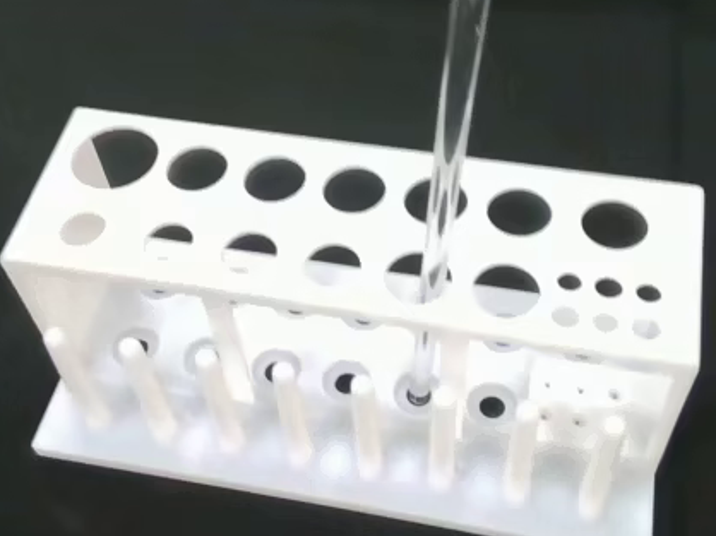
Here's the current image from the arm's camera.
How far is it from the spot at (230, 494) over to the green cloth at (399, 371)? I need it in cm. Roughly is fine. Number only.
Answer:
not in frame
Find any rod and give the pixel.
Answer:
(456, 115)
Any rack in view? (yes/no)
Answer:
yes
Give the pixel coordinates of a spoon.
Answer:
can't see any spoon
